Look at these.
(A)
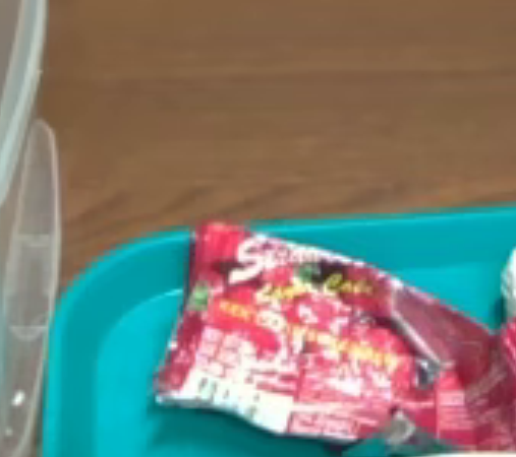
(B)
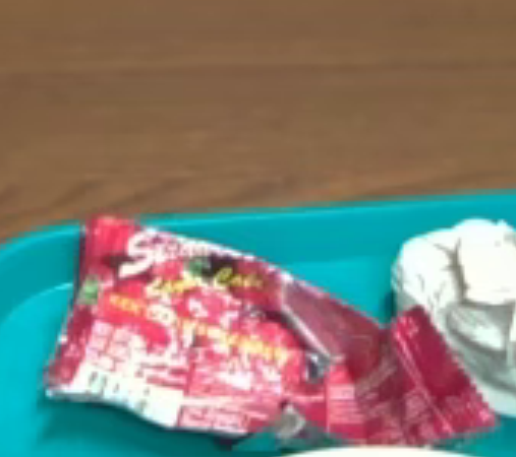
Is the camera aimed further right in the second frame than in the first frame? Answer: yes
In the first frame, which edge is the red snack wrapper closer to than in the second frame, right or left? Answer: right
